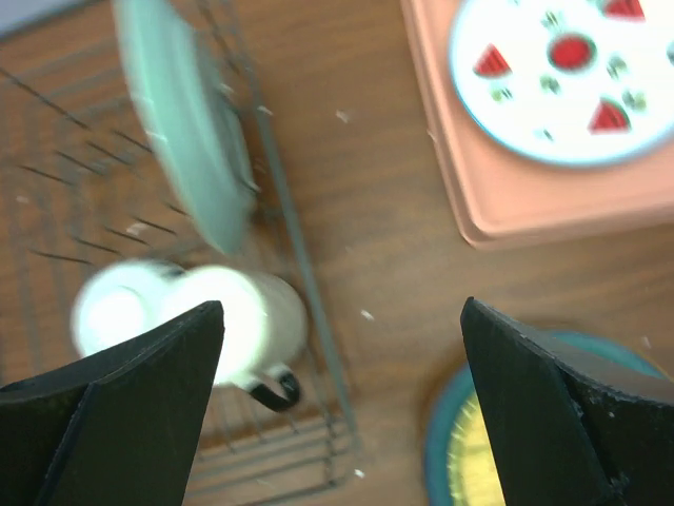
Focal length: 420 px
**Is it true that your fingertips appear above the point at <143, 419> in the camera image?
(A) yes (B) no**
A

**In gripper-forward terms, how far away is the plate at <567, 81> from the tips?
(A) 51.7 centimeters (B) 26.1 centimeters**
B

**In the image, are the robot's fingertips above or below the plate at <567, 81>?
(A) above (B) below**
B

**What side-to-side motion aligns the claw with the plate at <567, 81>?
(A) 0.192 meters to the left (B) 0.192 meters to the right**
B

